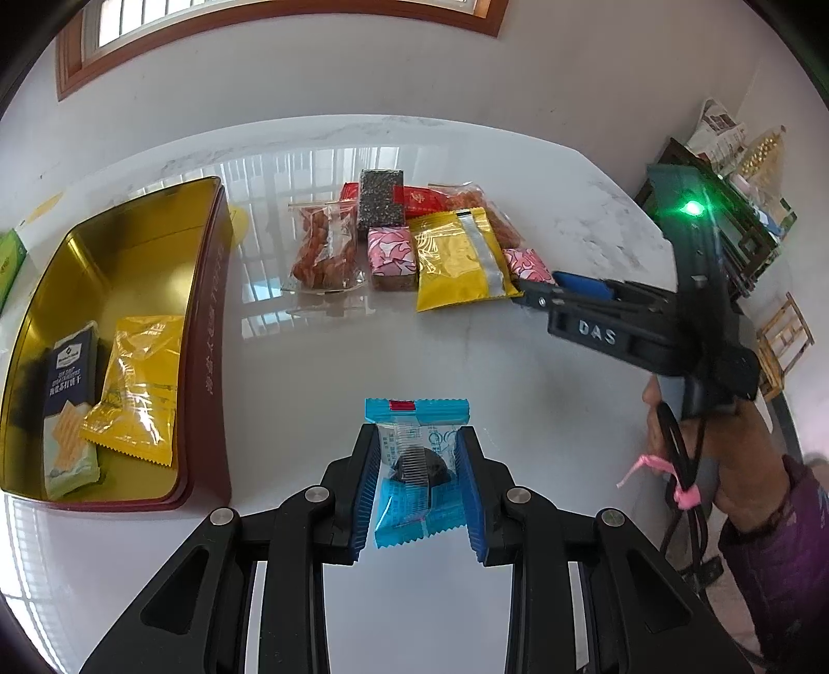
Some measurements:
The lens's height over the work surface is 0.165 metres.
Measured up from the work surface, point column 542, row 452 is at 0.000 metres.
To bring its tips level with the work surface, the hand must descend 0.037 metres.
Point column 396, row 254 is 0.025 metres above the work surface.
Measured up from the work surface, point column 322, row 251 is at 0.021 metres.
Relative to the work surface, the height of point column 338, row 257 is 0.020 metres.
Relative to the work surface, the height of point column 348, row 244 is 0.020 metres.
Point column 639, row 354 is 0.081 metres above the work surface.
